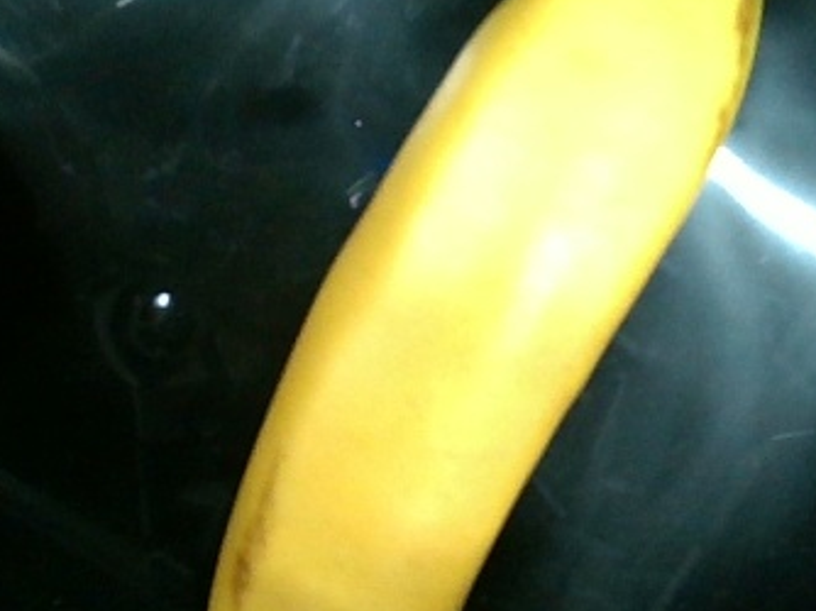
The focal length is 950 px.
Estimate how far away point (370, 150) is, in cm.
14.4
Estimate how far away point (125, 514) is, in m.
0.16
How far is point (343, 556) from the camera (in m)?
0.12
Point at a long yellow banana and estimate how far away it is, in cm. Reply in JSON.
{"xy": [524, 216], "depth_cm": 10.9}
